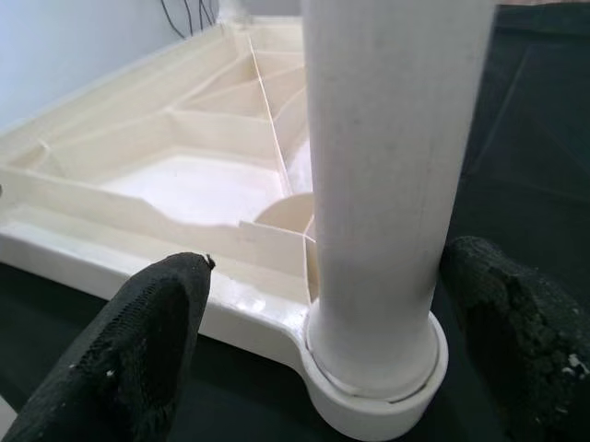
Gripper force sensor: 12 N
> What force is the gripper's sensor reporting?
12 N
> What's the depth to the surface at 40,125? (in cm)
The depth is 24.2 centimeters.
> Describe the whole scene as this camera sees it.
A white cylindrical post stands in a round socket at the corner of an off-white plastic piece with raised ribs. Two dark, worn gripper fingers reach in from the lower left and right, and the piece rests on a dark surface. A pale wall and a few thin dark wires are visible in the background.
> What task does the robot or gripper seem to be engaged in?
Assembling a piece of plastic furniture
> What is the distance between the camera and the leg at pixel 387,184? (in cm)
Approximately 7.3 centimeters.
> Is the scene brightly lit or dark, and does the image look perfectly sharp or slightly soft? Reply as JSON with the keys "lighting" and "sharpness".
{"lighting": "bright", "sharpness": "slightly soft"}
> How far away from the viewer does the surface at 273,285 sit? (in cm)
14.6 centimeters, roughly.
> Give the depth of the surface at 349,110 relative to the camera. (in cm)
Around 6.7 centimeters.
